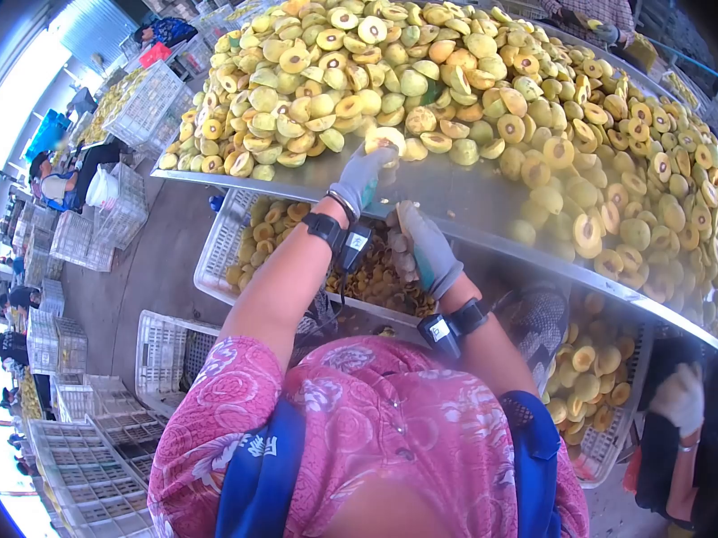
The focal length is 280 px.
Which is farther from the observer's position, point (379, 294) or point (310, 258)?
point (379, 294)

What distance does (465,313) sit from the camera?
33.0cm

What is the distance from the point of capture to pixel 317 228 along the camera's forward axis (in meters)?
0.371

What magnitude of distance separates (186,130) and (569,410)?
133.0 centimetres

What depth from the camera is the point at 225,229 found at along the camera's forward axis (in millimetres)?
822

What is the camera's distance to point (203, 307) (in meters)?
1.050

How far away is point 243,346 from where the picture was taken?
24.8cm

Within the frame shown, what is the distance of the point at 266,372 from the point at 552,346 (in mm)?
384

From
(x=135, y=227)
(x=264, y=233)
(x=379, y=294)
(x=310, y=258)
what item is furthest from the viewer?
(x=135, y=227)

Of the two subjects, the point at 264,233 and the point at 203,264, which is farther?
the point at 264,233

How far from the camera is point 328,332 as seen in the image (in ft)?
1.718

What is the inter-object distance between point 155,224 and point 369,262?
1.337 metres

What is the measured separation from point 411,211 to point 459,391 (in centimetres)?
23.1

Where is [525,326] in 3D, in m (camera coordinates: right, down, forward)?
(0.241, 0.081, 0.339)

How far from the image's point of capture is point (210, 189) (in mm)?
1243

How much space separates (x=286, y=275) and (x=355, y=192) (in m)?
0.164

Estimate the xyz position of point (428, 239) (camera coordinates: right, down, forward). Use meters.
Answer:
(0.087, -0.038, 0.341)

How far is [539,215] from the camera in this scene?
0.405m

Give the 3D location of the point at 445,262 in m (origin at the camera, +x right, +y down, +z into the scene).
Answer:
(0.110, -0.008, 0.338)

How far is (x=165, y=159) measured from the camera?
69.1 cm

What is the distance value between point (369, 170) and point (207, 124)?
55.2 cm

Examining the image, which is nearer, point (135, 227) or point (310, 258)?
point (310, 258)

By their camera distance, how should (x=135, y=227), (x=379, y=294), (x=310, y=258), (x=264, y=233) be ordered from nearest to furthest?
(x=310, y=258), (x=379, y=294), (x=264, y=233), (x=135, y=227)
